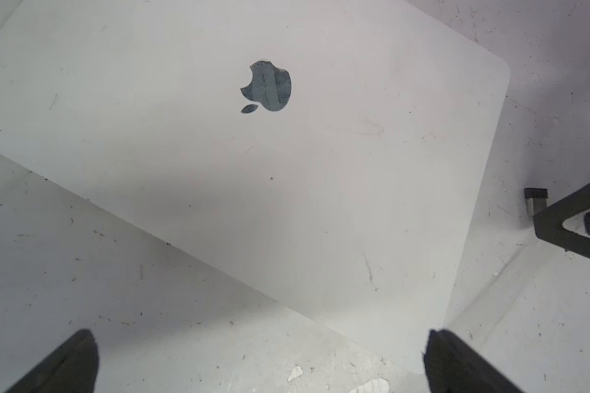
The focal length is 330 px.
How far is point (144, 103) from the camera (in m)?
0.20
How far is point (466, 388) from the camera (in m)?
0.08
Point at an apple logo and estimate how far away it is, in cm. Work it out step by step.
Location: (270, 87)
Edge pixels: (251, 77), (290, 96)
Size in pixels = sqrt((290 - 251)**2 + (96 - 77)**2) = 43 px
True size ~ 2.7 cm
Depth = focal length * true size / size in pixels = 330 * 2.7 / 43 = 20.7 cm
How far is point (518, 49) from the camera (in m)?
0.27
